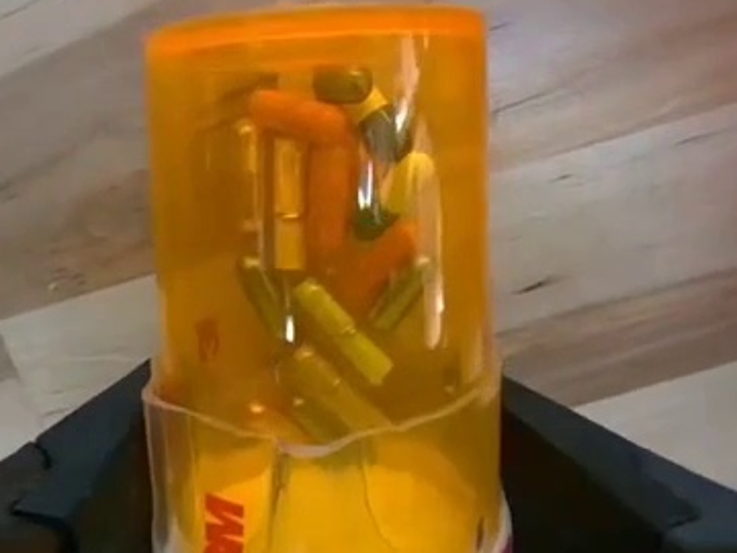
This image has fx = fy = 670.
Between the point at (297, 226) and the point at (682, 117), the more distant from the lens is the point at (682, 117).
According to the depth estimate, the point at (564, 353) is 11.4cm from the camera.
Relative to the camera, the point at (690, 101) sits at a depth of 10.5cm.
